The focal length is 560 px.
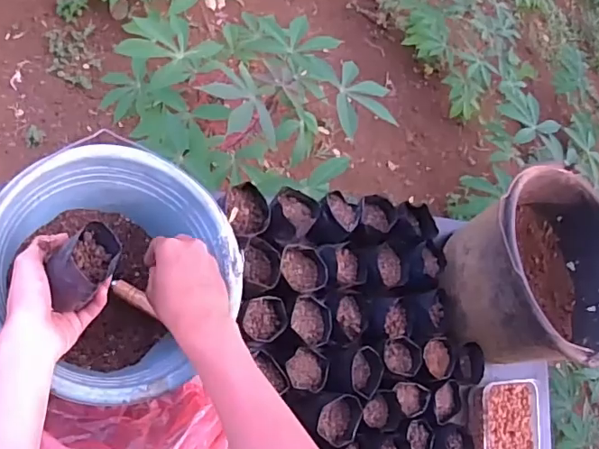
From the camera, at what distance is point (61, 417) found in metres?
0.487

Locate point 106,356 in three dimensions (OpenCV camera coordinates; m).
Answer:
(-0.204, 0.141, 0.552)

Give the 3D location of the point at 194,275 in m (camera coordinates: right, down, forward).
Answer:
(-0.098, 0.047, 0.508)

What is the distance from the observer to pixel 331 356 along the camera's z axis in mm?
700

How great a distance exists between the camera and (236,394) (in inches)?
17.26

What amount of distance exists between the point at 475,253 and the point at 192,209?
17.01 inches

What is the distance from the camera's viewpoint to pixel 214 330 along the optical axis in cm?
48.0

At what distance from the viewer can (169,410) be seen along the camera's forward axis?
1.786 ft

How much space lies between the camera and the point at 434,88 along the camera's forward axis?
2.132 m

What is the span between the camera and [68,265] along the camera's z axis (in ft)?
1.451

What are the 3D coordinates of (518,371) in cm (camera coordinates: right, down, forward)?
(41.6, 23.5, 93.6)

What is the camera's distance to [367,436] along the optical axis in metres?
0.677

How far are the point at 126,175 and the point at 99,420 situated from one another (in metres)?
0.257

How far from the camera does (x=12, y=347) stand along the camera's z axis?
396mm

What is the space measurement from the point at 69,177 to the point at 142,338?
0.196 meters
